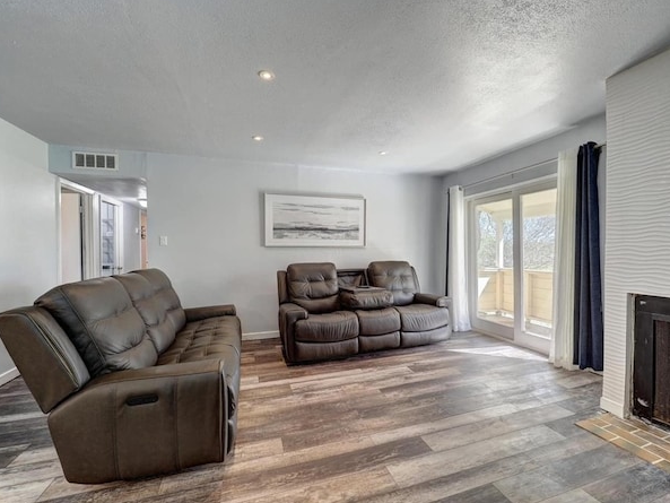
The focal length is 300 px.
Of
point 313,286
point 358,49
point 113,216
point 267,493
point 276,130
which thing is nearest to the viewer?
point 267,493

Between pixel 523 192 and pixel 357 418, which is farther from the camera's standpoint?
pixel 523 192

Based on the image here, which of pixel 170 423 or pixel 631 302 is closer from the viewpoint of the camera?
pixel 170 423

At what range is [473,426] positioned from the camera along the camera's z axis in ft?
6.24

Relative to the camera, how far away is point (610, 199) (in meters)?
2.10

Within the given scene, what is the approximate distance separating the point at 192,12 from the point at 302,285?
8.88ft

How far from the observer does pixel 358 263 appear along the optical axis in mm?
4484

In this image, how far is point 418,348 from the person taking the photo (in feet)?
11.5

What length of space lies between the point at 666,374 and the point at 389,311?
7.12 feet

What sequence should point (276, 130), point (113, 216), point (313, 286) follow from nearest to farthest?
point (276, 130) → point (313, 286) → point (113, 216)

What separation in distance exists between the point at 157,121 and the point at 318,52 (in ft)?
5.90

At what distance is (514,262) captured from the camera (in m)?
3.56

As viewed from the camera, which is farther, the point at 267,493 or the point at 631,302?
the point at 631,302

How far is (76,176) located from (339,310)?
3.45 m

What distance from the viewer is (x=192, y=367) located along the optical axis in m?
1.51

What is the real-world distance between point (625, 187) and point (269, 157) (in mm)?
3433

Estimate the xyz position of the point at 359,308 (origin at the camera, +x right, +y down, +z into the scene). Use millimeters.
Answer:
(293, 665, 3484)

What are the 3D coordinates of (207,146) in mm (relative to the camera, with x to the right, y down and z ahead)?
(-1446, -1187, 3451)

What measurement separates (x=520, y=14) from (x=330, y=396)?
2.67m

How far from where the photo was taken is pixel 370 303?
351 centimetres

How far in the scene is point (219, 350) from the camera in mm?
2026

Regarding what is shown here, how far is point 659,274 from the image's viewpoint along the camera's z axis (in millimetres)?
1816

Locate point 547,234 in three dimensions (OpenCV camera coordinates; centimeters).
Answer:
(233, -18, 325)
